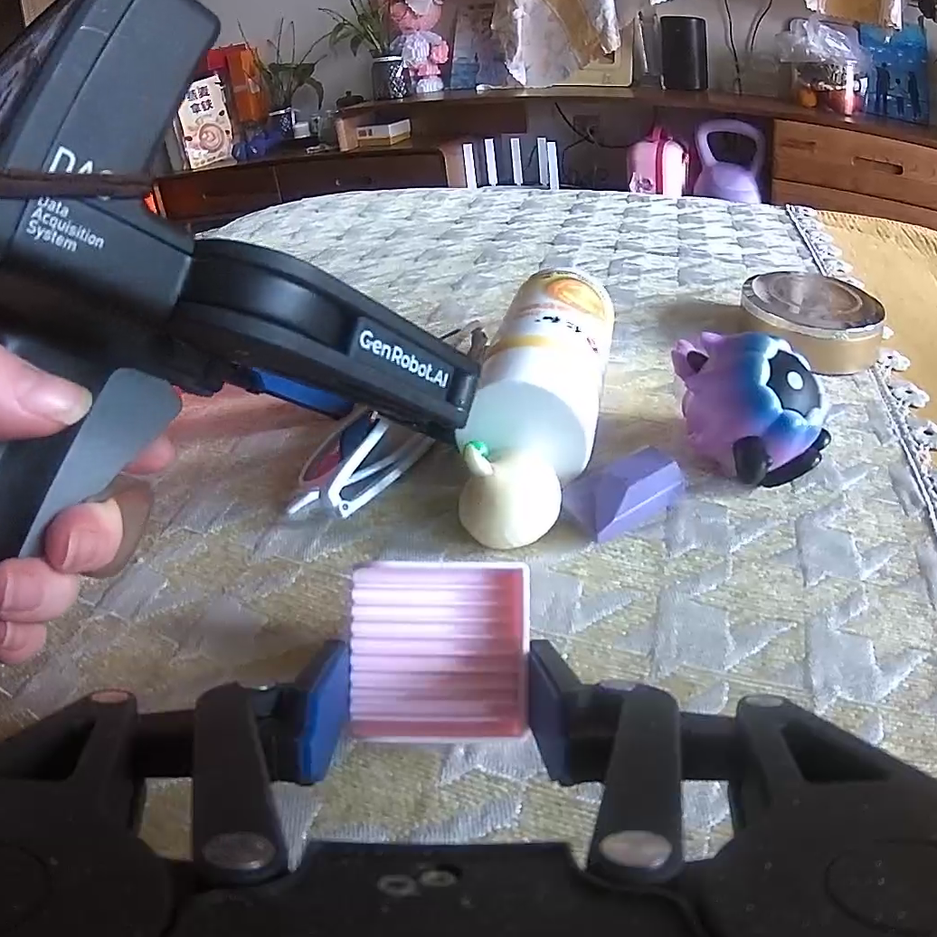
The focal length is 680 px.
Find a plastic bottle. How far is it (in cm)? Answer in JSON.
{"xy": [536, 402], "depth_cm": 20.1}
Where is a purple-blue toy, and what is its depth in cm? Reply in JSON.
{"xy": [752, 407], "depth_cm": 19.1}
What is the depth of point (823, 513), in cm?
20.1
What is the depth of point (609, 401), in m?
0.269
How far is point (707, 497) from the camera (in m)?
0.214
